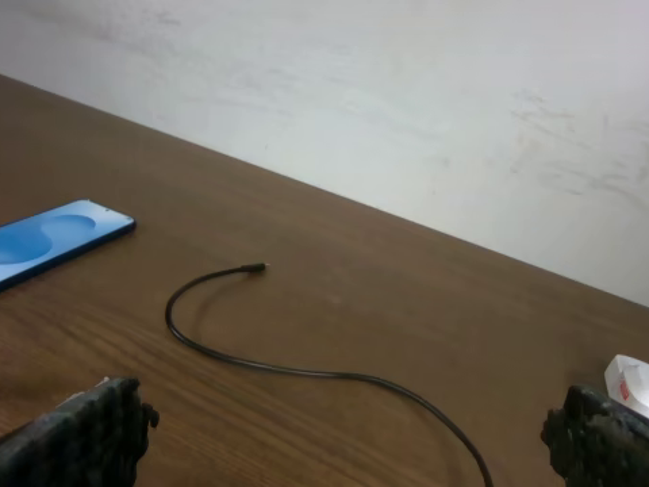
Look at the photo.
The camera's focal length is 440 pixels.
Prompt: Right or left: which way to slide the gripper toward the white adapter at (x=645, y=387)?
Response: Looks like right.

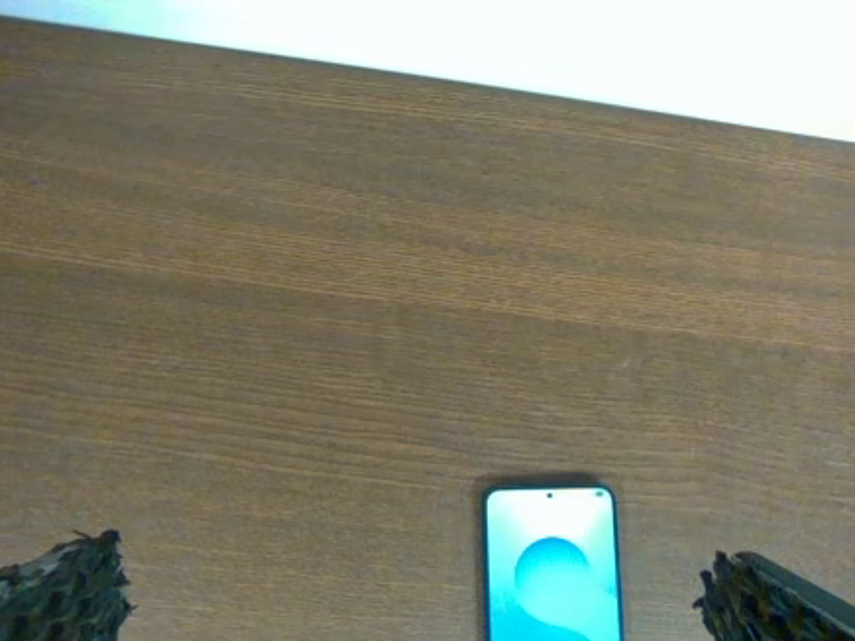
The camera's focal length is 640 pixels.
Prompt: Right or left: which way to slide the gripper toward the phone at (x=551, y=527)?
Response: Looks like right.

